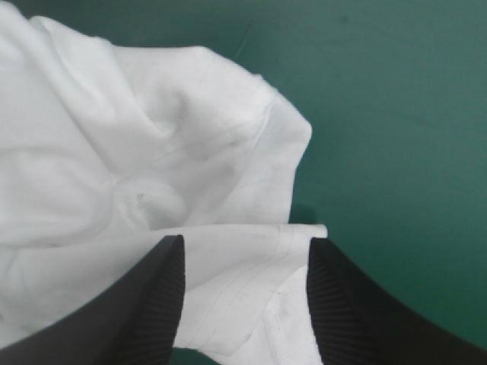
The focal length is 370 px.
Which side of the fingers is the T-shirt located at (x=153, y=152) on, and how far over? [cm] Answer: left 3.6cm
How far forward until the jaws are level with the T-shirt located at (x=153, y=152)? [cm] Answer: around 3.3cm
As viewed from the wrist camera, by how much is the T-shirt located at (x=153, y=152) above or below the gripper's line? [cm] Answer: up 2.7cm
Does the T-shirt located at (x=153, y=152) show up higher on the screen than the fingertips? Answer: yes
